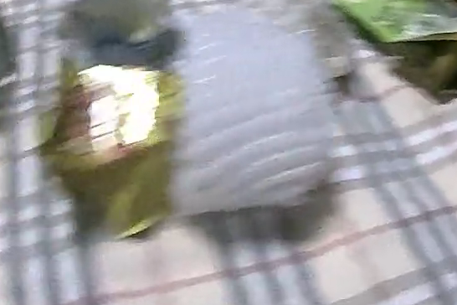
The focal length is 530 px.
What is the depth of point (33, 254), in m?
0.180
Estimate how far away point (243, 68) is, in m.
0.184
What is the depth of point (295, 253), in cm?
20.0
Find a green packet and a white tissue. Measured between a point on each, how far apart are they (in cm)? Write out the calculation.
Green packet: pixel (420, 28), depth ~ 29.5 cm
White tissue: pixel (258, 115), depth ~ 17.8 cm
Gap in the image plane ~ 11.2 cm
Depth gap = 29.5 - 17.8 = 11.7 cm
Distance = sqrt(gap in the image plane**2 + depth gap**2) = sqrt(11.2**2 + 11.7**2) = 16.2 cm
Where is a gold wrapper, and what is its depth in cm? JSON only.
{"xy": [109, 130], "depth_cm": 17.0}
